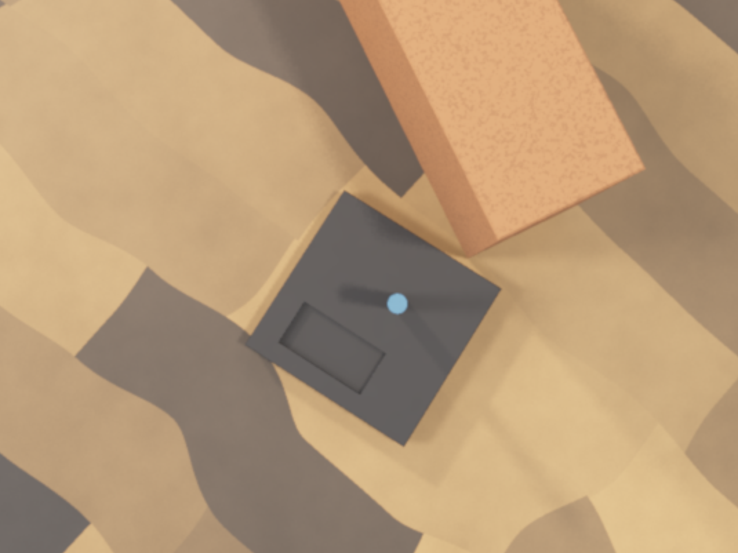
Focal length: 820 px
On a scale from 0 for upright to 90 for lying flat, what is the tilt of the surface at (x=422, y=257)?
90°
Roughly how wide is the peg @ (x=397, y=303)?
8 mm
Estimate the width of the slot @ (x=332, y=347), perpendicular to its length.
23 mm
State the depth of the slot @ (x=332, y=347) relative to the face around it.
4 mm
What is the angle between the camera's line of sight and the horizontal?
87°
